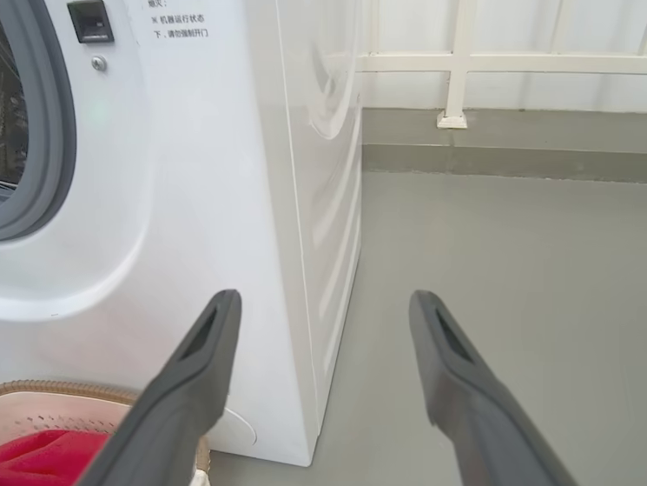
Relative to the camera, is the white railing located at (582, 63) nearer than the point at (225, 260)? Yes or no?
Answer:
no
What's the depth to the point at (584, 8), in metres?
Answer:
It's about 0.913 m away.
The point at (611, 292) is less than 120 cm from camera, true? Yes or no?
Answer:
yes
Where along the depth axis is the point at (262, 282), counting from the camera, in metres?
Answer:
Approximately 0.293 m.
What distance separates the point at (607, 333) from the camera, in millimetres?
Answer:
I'd say 605 mm.
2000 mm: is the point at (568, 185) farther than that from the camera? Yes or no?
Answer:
no
